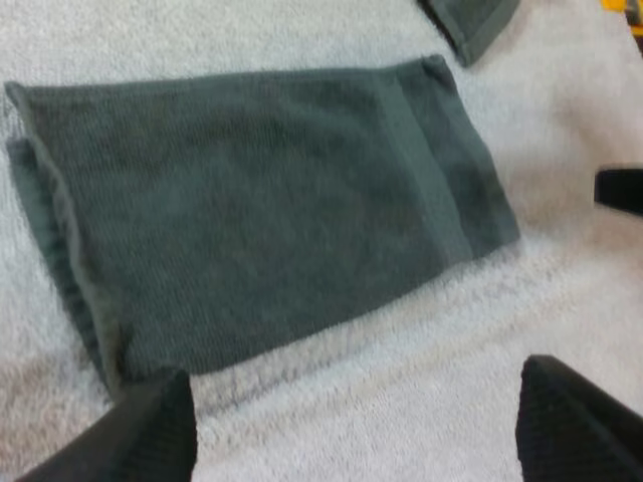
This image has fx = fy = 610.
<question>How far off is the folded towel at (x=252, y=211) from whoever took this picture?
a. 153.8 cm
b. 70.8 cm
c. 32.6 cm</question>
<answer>c. 32.6 cm</answer>
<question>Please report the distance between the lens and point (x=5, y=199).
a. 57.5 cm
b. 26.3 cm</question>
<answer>b. 26.3 cm</answer>
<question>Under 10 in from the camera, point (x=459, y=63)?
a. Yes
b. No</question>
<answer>b. No</answer>
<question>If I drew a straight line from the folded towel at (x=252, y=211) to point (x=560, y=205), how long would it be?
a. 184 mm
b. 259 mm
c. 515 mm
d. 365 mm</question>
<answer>b. 259 mm</answer>
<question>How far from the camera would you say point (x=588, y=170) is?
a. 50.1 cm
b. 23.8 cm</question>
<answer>a. 50.1 cm</answer>
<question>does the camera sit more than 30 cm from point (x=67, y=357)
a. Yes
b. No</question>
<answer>b. No</answer>
